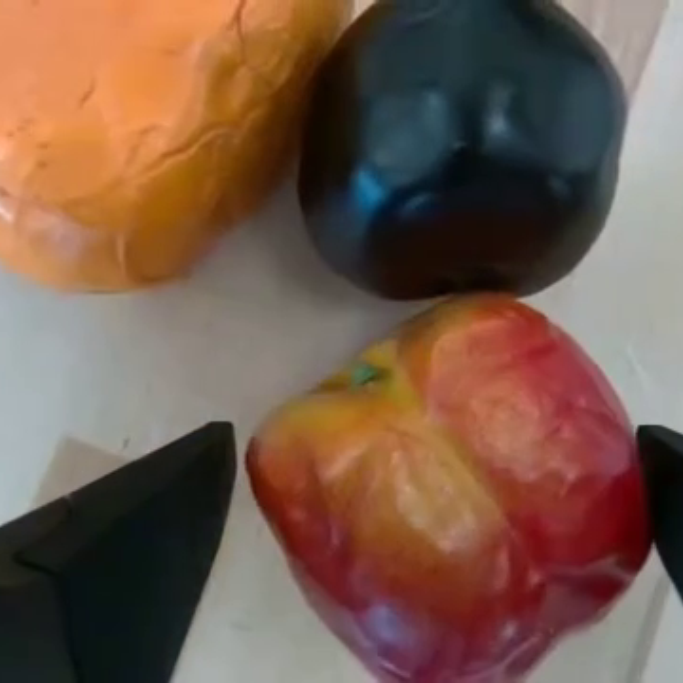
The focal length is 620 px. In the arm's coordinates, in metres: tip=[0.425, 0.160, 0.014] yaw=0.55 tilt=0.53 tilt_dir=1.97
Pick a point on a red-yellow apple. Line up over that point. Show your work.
Red-yellow apple: at (456, 482)
Going straight down, the gripper lands at: (440, 446)
Offset right in the picture ≈ -0.002 m
Offset up in the picture ≈ -0.006 m
Picture right, in the arm's axes = (cos(yaw), sin(yaw)) = (cos(0.55), sin(0.55)) = (0.853, 0.523)
Picture up, in the arm's axes = (-sin(yaw), cos(yaw)) = (-0.523, 0.853)
Move = offset right × picture right + offset up × picture up = -0.002 × (0.853, 0.523) + (-0.006) × (-0.523, 0.853) = (0.001, -0.006) m
Goal = tip + move = (0.425, 0.160) + (0.001, -0.006) = (0.426, 0.154) m
Length of the move = √(0.001² + (-0.006)²) = 0.006 m
Lined up before moving (within 0.02 m)? 0.006 < 0.02, so yes
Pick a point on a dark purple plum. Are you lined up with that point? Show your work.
Dark purple plum: at (463, 141)
Going straight down, the gripper lands at: (440, 446)
Offset right in the picture ≈ 0.000 m
Offset up in the picture ≈ 0.046 m
Picture right, in the arm's axes = (cos(yaw), sin(yaw)) = (cos(0.55), sin(0.55)) = (0.853, 0.523)
Picture up, in the arm's axes = (-sin(yaw), cos(yaw)) = (-0.523, 0.853)
Move = offset right × picture right + offset up × picture up = 0.000 × (0.853, 0.523) + 0.046 × (-0.523, 0.853) = (-0.024, 0.039) m
Goal = tip + move = (0.425, 0.160) + (-0.024, 0.039) = (0.401, 0.199) m
Length of the move = √((-0.024)² + 0.039²) = 0.046 m
Lined up (within 0.02 m)? 0.046 ≥ 0.02, so no
